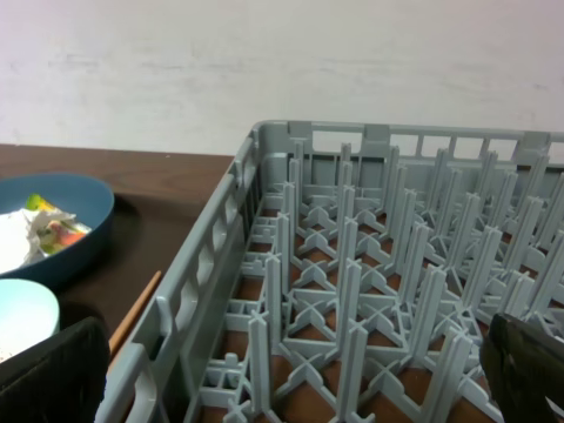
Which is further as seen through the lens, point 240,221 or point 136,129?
point 136,129

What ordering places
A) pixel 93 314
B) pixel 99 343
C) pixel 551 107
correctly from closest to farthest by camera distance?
1. pixel 99 343
2. pixel 93 314
3. pixel 551 107

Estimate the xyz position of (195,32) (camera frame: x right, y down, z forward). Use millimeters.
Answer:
(-123, -255, 541)

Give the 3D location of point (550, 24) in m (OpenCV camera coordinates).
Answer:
(0.348, -0.243, 0.482)

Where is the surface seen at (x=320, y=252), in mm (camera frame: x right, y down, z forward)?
(40, 42, 394)

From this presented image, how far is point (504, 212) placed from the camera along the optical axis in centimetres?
41.6

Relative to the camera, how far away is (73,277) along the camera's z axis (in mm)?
367

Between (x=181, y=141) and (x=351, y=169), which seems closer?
(x=351, y=169)

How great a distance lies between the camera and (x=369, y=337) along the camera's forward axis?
0.30 metres

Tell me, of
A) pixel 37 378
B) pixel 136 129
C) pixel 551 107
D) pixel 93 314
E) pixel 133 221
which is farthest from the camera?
pixel 136 129

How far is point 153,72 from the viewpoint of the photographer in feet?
1.89

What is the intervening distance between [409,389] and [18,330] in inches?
11.43

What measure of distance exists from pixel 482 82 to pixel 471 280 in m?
0.34

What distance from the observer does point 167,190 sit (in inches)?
20.71

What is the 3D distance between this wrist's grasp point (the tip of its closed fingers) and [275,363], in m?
0.20

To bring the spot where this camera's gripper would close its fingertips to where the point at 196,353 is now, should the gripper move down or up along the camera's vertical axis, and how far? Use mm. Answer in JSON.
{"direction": "down", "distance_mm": 59}

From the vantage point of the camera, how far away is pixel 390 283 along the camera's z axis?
13.98 inches

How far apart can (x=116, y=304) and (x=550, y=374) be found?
33.3 cm

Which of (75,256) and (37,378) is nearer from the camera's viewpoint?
(37,378)

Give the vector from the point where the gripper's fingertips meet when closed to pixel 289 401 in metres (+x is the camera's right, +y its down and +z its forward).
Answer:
(0.004, 0.093, 0.160)

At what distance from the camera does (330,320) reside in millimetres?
313

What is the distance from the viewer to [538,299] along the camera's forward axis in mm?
310

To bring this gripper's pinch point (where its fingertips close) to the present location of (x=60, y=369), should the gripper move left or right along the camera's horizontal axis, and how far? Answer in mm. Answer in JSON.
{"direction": "left", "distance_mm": 46}

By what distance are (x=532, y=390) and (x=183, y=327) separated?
0.638 feet

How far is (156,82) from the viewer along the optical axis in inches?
23.03

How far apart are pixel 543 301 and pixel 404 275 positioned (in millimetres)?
117

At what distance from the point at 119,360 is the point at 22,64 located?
0.62 meters
